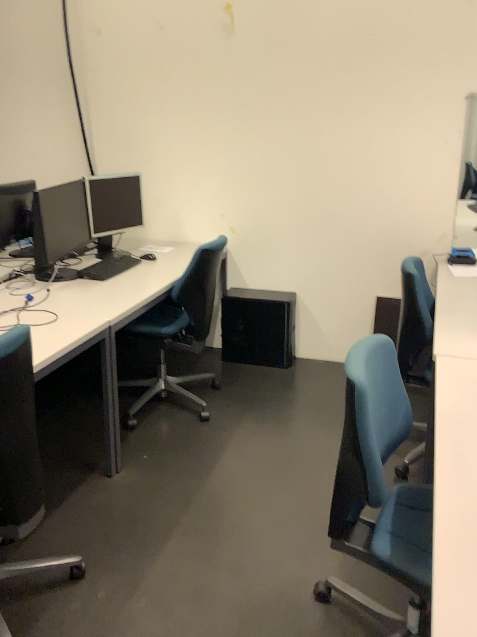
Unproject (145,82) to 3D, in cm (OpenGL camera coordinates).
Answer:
(-59, 151, -378)

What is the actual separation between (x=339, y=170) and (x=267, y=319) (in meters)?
1.01

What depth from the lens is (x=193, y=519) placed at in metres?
2.39

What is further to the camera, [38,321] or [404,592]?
[38,321]

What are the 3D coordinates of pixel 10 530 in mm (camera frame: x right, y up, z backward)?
(-693, -644, -1851)

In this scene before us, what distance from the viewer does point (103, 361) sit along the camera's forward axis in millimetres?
2556

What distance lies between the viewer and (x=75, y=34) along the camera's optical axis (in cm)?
382

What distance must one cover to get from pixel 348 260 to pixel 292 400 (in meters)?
0.98

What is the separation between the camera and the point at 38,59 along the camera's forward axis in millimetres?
3950

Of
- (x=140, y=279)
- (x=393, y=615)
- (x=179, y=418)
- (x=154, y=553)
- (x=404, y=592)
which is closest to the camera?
(x=393, y=615)

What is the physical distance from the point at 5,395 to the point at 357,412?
97 cm

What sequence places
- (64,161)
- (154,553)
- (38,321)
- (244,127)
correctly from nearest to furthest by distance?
(154,553)
(38,321)
(244,127)
(64,161)

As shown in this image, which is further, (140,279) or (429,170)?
(429,170)

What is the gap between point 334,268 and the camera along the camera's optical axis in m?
3.80

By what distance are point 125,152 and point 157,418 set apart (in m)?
1.83

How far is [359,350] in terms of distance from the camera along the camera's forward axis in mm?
1658

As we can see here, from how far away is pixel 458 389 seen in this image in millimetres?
1813

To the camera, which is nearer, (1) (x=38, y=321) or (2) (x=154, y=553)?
(2) (x=154, y=553)

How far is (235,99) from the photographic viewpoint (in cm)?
365

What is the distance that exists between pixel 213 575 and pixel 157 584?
0.19m

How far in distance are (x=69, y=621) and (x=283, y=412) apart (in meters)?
1.62

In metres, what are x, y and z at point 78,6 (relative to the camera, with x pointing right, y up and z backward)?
(-1.02, 1.99, -3.75)

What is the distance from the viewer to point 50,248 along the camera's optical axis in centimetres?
340
